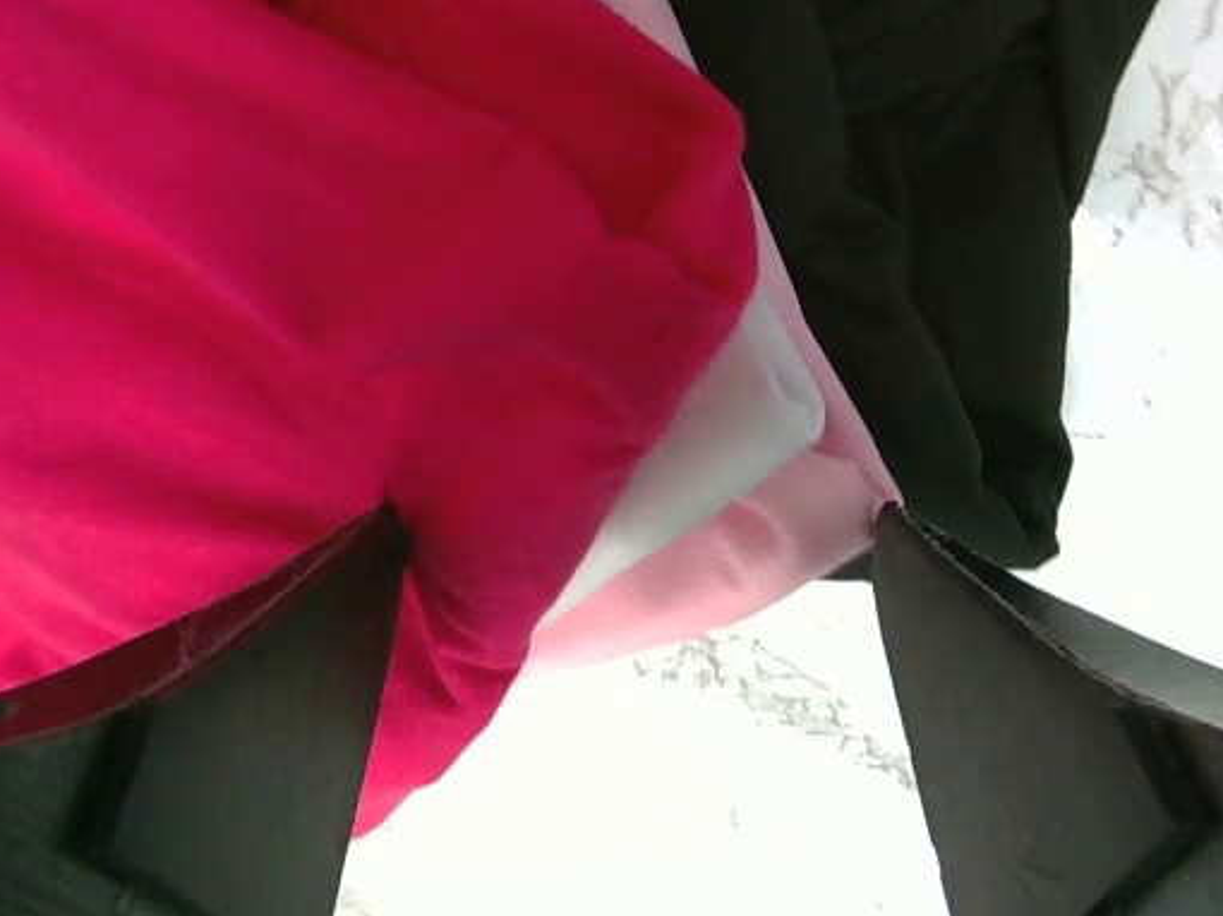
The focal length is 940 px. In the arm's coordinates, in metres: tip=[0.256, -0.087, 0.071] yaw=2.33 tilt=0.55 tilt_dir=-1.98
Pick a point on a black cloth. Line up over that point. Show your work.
Black cloth: pixel (931, 185)
Going straight down, the gripper lands at: (635, 534)
Gap right in the image ≈ 0.043 m
Gap up in the image ≈ 0.049 m
Image right, in the arm's axes = (cos(yaw), sin(yaw)) = (cos(2.33), sin(2.33)) = (-0.688, 0.725)
Image up, in the arm's axes = (-sin(yaw), cos(yaw)) = (-0.725, -0.688)
Move = gap right × image right + gap up × image up = 0.043 × (-0.688, 0.725) + 0.049 × (-0.725, -0.688) = (-0.065, -0.003) m
Goal = tip + move = (0.256, -0.087) + (-0.065, -0.003) = (0.191, -0.090) m
Distance to move = √((-0.065)² + (-0.003)²) = 0.065 m
Lined up before moving (within 0.02 m)? 0.065 ≥ 0.02, so no
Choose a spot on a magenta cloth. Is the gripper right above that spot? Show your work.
Magenta cloth: pixel (303, 214)
Going straight down, the gripper lands at: (635, 534)
Gap right in the image ≈ -0.040 m
Gap up in the image ≈ 0.052 m
Image right, in the arm's axes = (cos(yaw), sin(yaw)) = (cos(2.33), sin(2.33)) = (-0.688, 0.725)
Image up, in the arm's axes = (-sin(yaw), cos(yaw)) = (-0.725, -0.688)
Move = gap right × image right + gap up × image up = -0.040 × (-0.688, 0.725) + 0.052 × (-0.725, -0.688) = (-0.010, -0.065) m
Goal = tip + move = (0.256, -0.087) + (-0.010, -0.065) = (0.246, -0.152) m
Distance to move = √((-0.010)² + (-0.065)²) = 0.066 m
Lined up (within 0.02 m)? 0.066 ≥ 0.02, so no
